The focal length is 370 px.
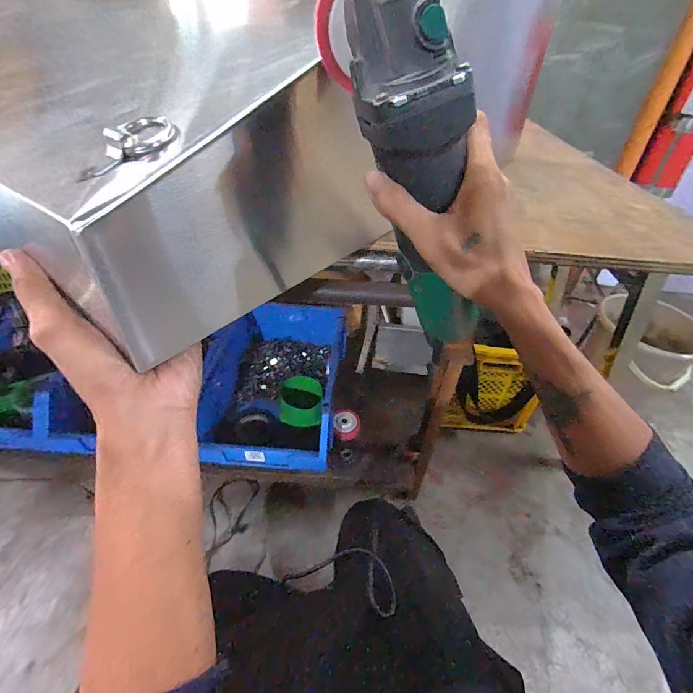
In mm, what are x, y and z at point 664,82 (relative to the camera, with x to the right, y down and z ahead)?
(1056, -877, 1111)

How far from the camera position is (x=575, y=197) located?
553mm

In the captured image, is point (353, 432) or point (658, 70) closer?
point (353, 432)

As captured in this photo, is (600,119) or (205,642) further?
(600,119)

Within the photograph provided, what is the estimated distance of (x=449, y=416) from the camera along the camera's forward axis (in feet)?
3.444

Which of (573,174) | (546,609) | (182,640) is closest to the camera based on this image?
(182,640)

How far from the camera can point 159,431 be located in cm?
25.9

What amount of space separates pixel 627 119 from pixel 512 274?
1.442 meters

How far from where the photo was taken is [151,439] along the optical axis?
25.5 centimetres

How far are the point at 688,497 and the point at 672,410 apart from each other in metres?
1.099

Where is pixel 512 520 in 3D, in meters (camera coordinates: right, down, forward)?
(0.429, 0.444, 0.935)

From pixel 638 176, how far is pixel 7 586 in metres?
2.229

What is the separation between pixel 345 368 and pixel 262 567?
51.8 centimetres

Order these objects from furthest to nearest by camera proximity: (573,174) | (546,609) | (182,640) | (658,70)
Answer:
1. (658,70)
2. (546,609)
3. (573,174)
4. (182,640)

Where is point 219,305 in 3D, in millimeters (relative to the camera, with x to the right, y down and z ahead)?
(-136, -46, 415)

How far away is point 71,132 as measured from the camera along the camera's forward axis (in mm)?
251

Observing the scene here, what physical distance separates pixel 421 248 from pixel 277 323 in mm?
887

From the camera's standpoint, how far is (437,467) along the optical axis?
1016 mm

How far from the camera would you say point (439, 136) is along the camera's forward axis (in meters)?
0.225

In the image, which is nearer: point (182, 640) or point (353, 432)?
point (182, 640)

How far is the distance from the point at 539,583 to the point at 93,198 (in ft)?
3.468

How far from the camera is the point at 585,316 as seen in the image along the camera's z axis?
1.381 meters

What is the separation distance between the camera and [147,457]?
0.252m
